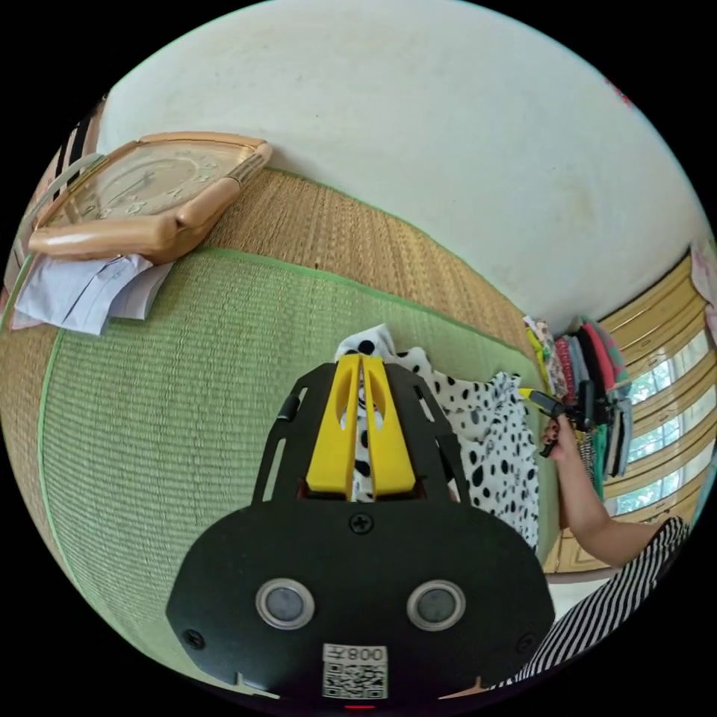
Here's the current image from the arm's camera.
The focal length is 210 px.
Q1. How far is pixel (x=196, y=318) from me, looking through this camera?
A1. 200 mm

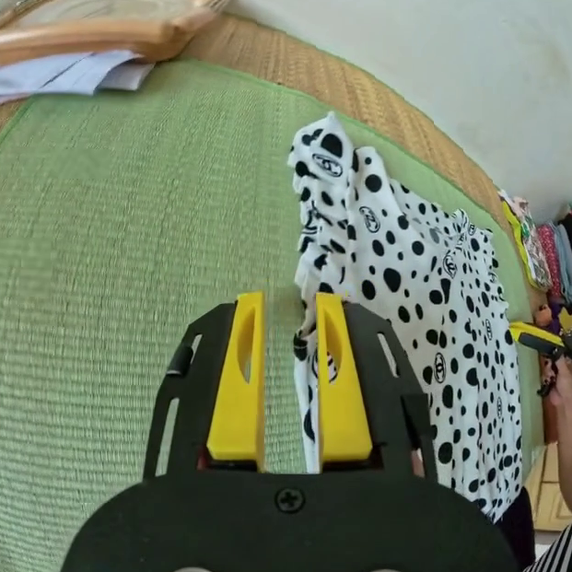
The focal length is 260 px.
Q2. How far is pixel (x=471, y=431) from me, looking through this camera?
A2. 314 mm

